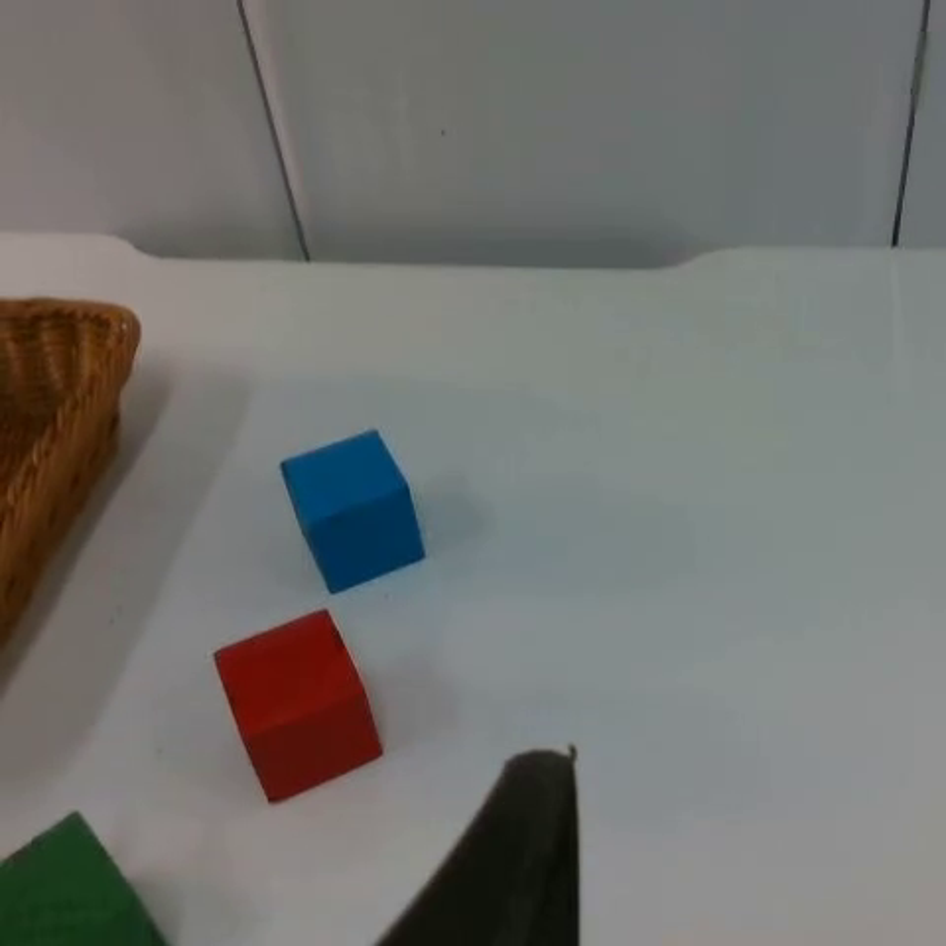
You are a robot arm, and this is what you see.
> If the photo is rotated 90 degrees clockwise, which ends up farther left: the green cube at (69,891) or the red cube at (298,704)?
the green cube
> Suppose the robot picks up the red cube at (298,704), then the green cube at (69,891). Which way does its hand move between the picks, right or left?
left
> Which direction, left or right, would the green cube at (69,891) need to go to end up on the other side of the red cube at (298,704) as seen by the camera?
right
